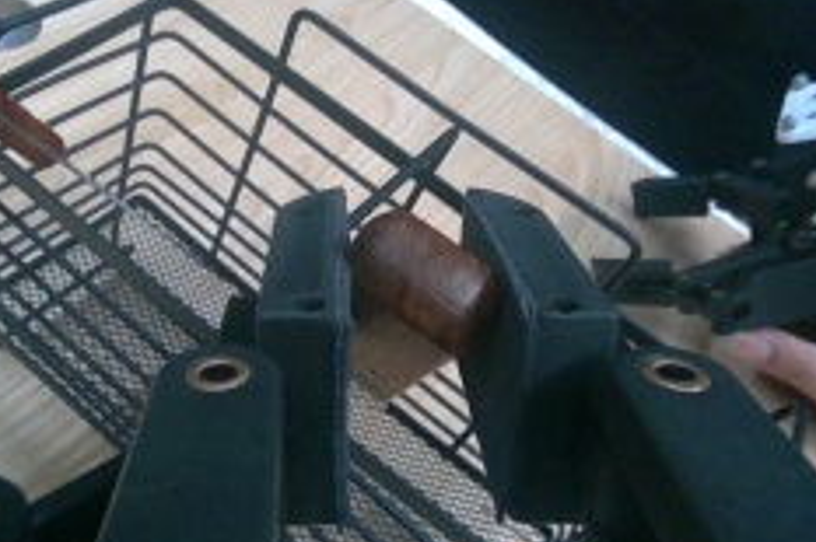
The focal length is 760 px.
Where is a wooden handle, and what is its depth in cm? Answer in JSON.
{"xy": [418, 274], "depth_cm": 9.3}
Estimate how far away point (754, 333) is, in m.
0.36
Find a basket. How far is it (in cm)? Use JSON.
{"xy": [92, 316], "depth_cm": 29.5}
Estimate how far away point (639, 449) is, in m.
0.06
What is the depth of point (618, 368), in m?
0.07
